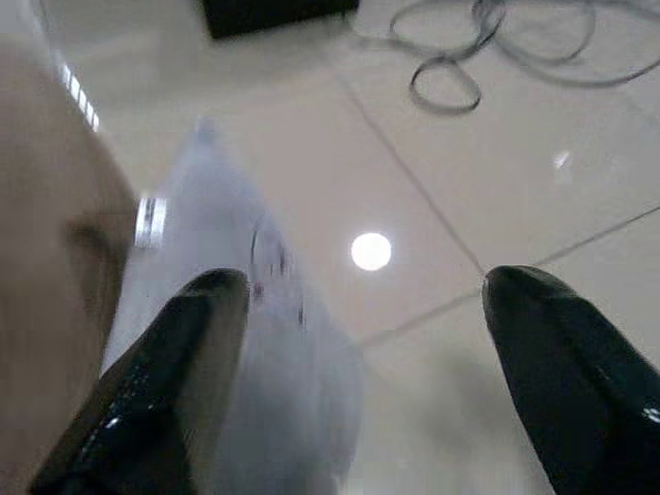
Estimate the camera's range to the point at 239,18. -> Looks like 36.3 in.
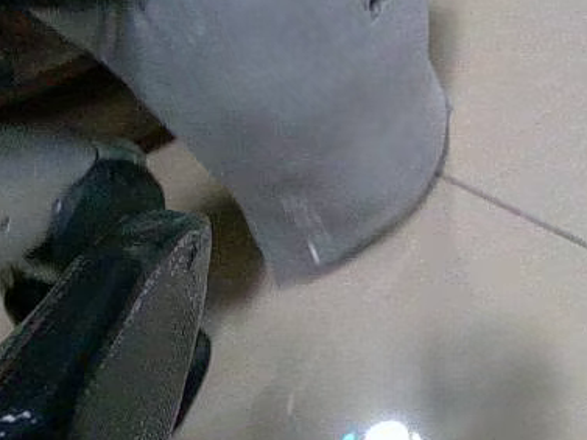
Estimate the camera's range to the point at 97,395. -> Looks like 2.7 in.
